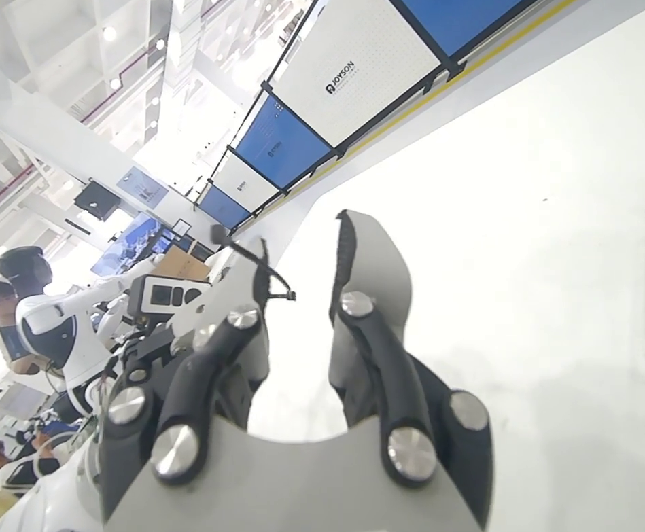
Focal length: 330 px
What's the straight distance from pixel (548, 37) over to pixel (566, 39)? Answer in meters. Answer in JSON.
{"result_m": 0.14}

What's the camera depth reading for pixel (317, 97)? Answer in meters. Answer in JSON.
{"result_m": 2.57}

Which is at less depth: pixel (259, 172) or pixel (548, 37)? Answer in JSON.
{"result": "pixel (548, 37)"}

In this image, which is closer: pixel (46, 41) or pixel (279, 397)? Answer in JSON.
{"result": "pixel (279, 397)"}

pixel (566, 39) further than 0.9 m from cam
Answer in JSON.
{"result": true}

